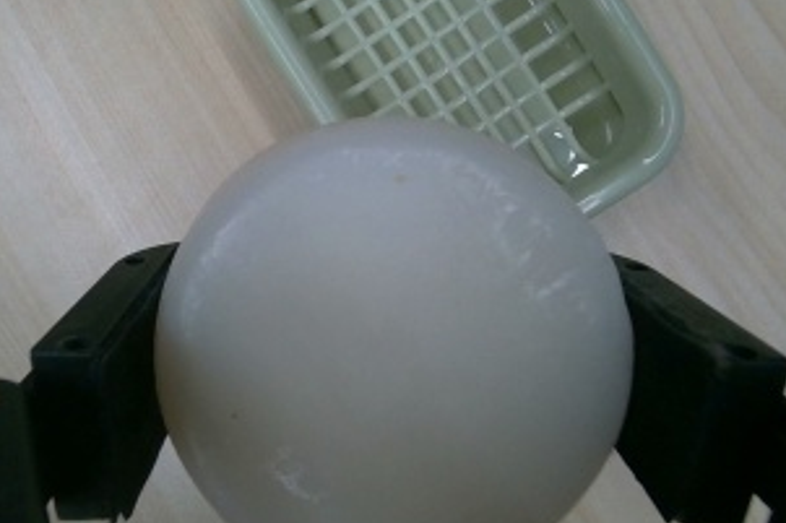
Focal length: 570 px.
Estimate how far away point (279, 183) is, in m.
0.073
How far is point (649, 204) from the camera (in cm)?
18.1
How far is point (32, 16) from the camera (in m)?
0.187
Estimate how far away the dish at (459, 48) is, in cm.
15.2
